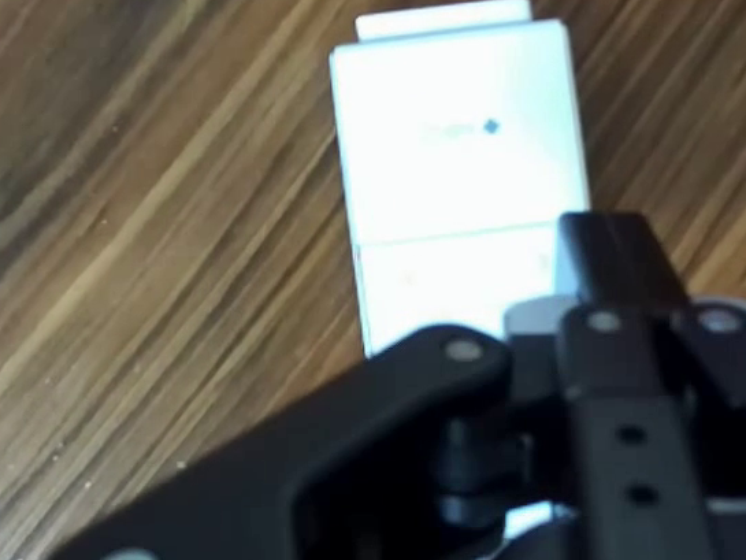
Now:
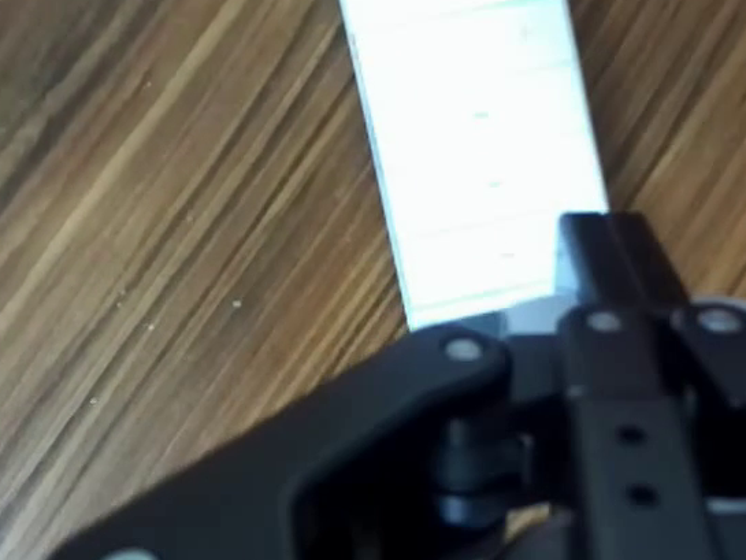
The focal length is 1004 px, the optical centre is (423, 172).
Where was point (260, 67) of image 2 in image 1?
[224, 210]
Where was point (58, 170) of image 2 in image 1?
[1, 308]
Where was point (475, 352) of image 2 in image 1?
on the gripper
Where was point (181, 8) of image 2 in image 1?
[144, 143]
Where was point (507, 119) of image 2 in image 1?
[482, 292]
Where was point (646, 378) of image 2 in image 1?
on the gripper
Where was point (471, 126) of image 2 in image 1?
[443, 298]
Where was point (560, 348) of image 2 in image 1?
on the gripper
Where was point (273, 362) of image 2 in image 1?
hidden
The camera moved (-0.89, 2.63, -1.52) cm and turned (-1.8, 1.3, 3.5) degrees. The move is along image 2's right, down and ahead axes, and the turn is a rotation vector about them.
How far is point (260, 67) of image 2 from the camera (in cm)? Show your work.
In image 1: (224, 210)
Lens distortion: small
Corrected for the turn = (224, 210) rotated by (1.8, -1.3, -3.5) degrees = (202, 191)
Parallax in y = 191 − 67 = 124 px
Pixels from centre = 191 − 172 = 19 px
Depth = (focal length × move down − pixels from centre × move ahead) ÷ parallax = (1004 × 2.63 − 19 × (-1.52)) ÷ 124 = (2640.52 − (-28.88)) ÷ 124 = 2669.4 ÷ 124 = 21.5 cm
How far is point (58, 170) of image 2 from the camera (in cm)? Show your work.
In image 1: (1, 308)
Lens distortion: small
Corrected for the turn = (1, 308) rotated by (1.8, -1.3, -3.5) degrees = (-16, 303)
Parallax in y = 303 − 170 = 133 px
Pixels from centre = 303 − 172 = 131 px
Depth = (focal length × move down − pixels from centre × move ahead) ÷ parallax = (1004 × 2.63 − 131 × (-1.52)) ÷ 133 = (2640.52 − (-199.12)) ÷ 133 = 2839.64 ÷ 133 = 21.4 cm
